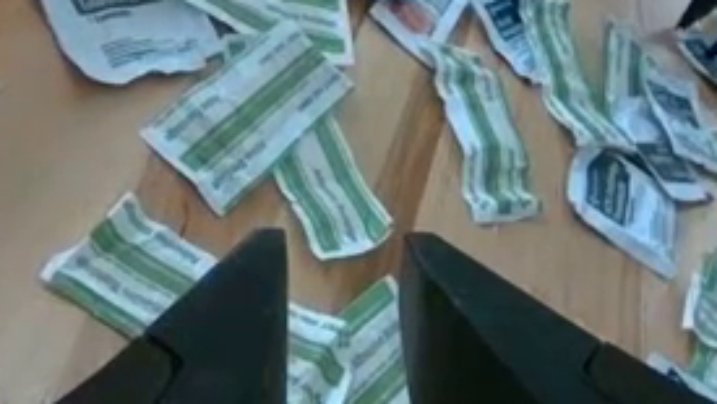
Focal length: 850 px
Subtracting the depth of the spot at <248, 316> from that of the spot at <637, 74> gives 13.7 in.
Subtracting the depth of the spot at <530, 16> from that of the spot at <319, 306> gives -6.0 in.
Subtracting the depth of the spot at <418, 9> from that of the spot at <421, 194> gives -2.2 in.
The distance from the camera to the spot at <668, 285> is 14.0 in.
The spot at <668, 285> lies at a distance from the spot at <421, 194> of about 4.7 in.
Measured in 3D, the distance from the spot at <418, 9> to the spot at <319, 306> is 6.3 in.
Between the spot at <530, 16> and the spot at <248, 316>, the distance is 13.8 in.
